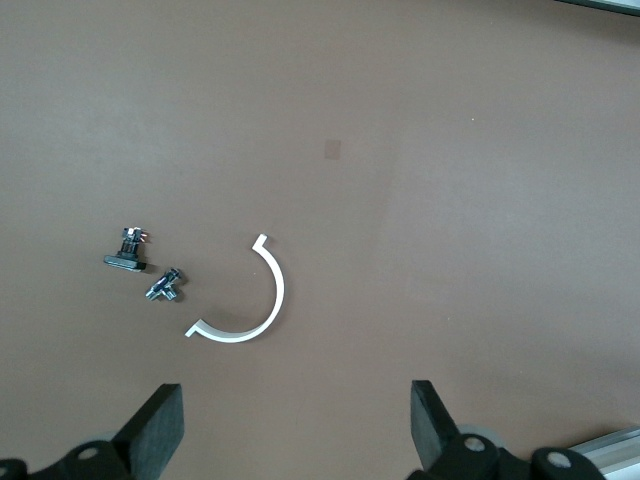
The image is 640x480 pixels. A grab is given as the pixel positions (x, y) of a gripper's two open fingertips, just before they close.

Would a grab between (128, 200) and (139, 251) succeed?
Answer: No

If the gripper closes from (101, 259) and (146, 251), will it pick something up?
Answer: Yes

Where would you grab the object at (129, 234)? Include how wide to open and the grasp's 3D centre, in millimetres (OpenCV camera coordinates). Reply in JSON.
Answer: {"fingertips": [[100, 259], [149, 252]], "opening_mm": 77, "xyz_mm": [-305, 18, 594]}

